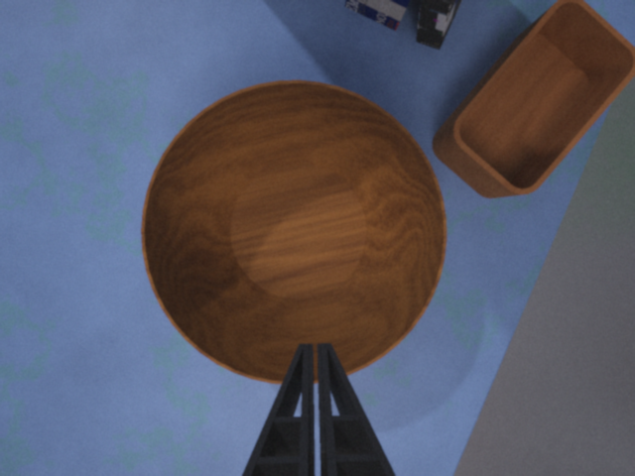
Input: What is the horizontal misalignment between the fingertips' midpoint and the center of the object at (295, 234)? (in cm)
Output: roughly 3.2 cm
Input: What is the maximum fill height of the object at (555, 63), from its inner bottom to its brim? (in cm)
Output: roughly 4.0 cm
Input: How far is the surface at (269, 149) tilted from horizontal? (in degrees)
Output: roughly 50 deg
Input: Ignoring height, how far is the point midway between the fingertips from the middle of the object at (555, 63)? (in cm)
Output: roughly 18.5 cm
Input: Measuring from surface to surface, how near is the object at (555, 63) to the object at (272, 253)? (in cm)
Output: roughly 3.6 cm
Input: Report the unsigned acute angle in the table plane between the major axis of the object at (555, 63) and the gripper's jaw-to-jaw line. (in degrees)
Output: roughly 49 deg
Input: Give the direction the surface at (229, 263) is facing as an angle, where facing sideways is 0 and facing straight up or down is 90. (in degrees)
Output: roughly 45 deg
